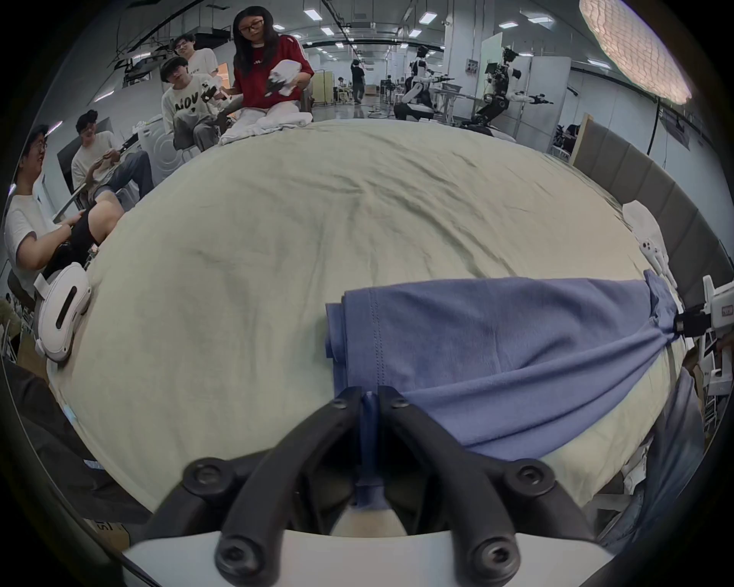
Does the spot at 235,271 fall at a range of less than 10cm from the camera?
No
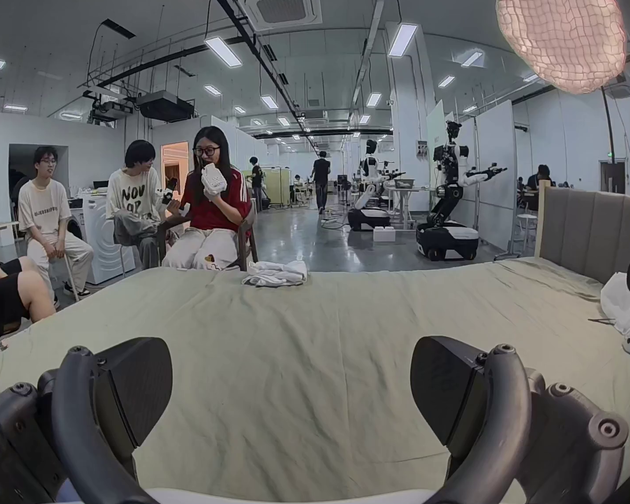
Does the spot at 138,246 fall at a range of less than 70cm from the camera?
No
